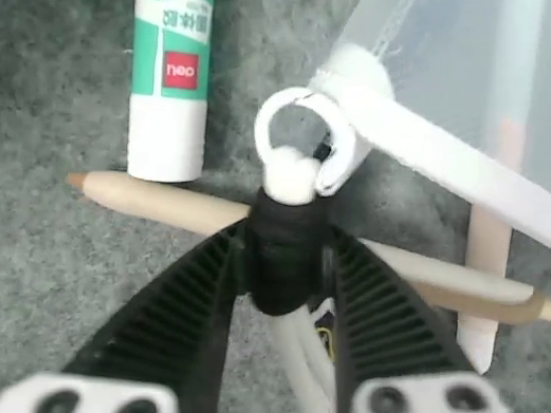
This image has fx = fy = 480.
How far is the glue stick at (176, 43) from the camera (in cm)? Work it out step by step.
True size: about 1.9 cm
Edges: (133, 41), (208, 45)
Apparent size = sqrt((208 - 133)^2 + (45 - 41)^2) = 75 px
Depth = focal length * true size / apparent size = 480 * 1.9 / 75 = 12.2 cm
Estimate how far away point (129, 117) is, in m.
0.140
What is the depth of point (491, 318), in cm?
14.3
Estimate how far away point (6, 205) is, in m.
0.140
